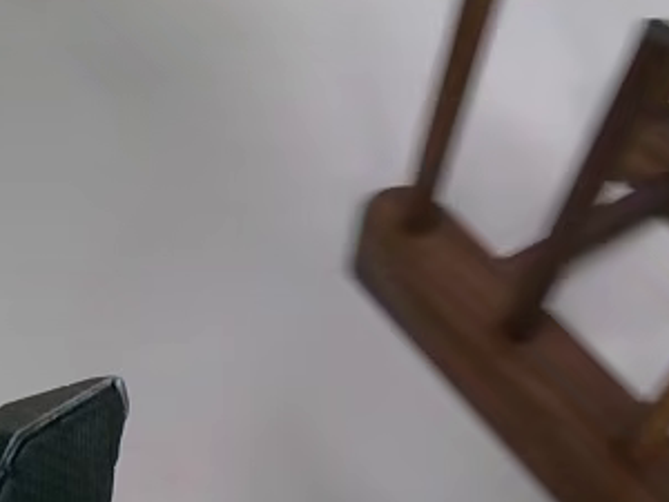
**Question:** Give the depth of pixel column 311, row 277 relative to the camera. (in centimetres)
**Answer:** 23.5

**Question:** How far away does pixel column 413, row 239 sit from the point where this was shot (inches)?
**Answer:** 8.8

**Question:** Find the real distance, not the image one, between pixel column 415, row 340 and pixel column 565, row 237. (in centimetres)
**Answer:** 5.3

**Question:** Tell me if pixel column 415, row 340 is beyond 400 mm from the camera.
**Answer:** No

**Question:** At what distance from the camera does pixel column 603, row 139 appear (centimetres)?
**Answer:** 16.9

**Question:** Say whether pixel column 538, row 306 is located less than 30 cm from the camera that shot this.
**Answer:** Yes

